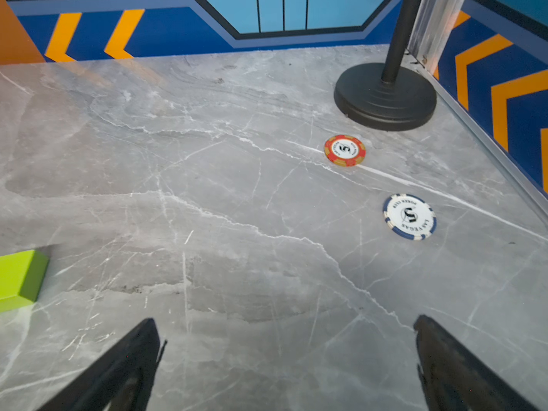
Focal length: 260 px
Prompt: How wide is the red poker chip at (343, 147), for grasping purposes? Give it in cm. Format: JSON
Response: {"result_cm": 4.1}

